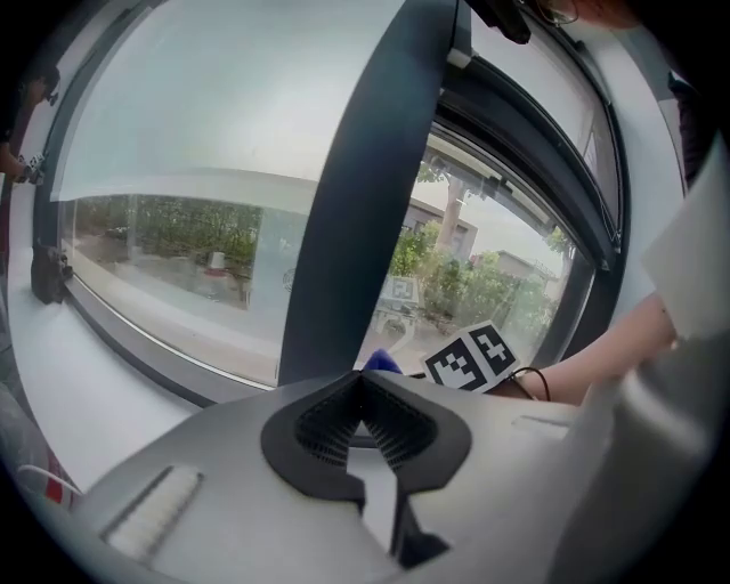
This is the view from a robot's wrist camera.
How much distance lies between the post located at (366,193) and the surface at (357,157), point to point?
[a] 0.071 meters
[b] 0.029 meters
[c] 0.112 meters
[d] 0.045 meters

b

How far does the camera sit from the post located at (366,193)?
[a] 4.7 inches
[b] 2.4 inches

a

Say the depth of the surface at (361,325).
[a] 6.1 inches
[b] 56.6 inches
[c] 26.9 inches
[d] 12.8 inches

a

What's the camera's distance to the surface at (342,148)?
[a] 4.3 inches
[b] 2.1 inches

a

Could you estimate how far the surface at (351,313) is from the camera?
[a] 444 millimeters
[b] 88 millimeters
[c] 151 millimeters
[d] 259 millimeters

c

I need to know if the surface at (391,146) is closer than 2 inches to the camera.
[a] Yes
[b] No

b

